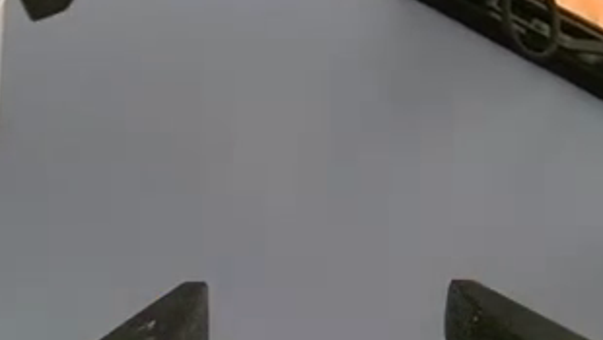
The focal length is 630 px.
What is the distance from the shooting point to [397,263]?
358 mm

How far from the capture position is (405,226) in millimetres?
378

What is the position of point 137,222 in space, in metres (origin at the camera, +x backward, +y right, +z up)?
(-0.326, -0.086, -0.028)

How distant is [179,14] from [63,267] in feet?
0.705

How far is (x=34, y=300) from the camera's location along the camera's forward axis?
0.283 metres

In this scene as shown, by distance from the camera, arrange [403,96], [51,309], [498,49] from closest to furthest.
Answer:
[51,309]
[403,96]
[498,49]

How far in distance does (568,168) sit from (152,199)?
11.59 inches

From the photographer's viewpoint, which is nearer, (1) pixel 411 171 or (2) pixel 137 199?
(2) pixel 137 199

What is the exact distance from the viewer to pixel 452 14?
0.537 m

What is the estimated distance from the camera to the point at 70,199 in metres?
0.324

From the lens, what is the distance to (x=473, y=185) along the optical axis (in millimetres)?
417

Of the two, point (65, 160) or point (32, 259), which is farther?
point (65, 160)

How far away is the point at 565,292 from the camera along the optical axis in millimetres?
380

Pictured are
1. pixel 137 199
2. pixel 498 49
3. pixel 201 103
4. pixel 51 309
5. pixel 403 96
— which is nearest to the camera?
pixel 51 309

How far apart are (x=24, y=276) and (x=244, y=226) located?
0.115 meters

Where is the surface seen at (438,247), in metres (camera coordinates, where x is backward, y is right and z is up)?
(-0.374, 0.080, -0.046)

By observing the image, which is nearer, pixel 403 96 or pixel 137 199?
pixel 137 199

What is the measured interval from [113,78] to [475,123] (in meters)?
0.251

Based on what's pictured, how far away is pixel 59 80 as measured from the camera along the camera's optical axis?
1.224 feet

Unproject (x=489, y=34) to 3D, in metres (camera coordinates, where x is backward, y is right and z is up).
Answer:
(-0.533, 0.153, 0.111)

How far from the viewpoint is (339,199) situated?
376 millimetres

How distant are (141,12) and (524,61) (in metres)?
0.307
